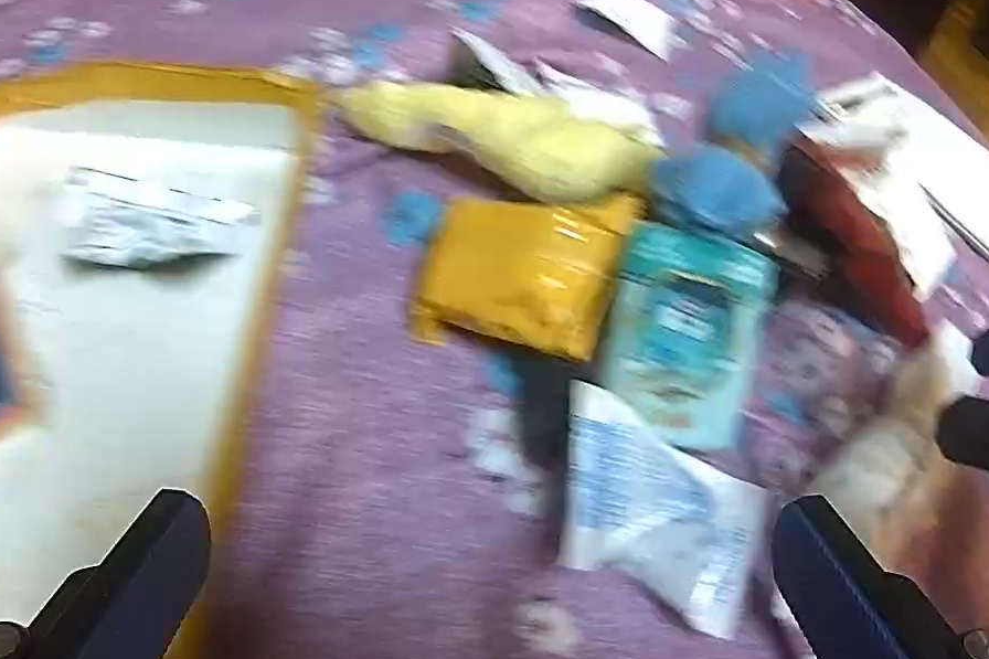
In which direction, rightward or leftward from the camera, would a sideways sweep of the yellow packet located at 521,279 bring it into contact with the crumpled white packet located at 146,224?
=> Leftward
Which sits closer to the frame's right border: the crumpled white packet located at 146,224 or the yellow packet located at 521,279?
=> The yellow packet
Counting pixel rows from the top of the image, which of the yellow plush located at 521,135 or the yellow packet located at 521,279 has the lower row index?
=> The yellow plush
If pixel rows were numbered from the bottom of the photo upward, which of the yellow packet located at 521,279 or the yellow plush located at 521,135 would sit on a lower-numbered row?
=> The yellow packet
